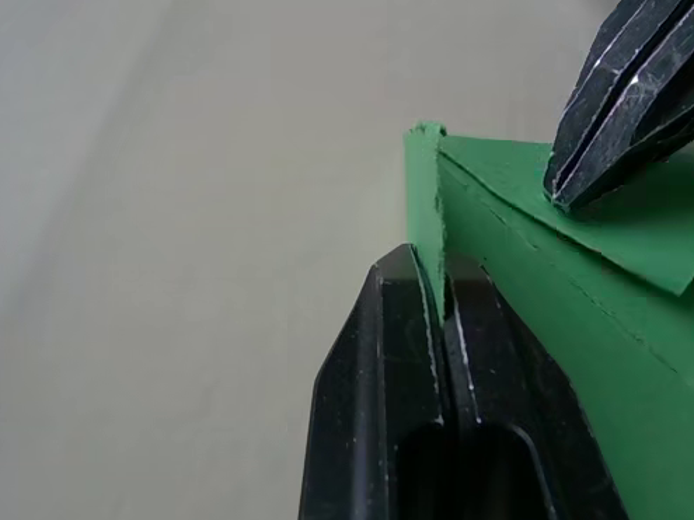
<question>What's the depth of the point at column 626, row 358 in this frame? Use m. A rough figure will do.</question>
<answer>About 0.10 meters</answer>
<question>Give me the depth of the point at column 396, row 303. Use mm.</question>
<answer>About 73 millimeters</answer>
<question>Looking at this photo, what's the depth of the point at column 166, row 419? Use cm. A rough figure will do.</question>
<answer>About 11 centimeters</answer>
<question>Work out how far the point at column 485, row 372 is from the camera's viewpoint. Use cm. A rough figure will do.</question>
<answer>About 6 centimeters</answer>
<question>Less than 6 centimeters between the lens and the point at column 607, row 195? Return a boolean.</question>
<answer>False</answer>
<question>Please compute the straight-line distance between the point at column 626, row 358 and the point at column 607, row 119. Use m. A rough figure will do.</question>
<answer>About 0.05 meters</answer>
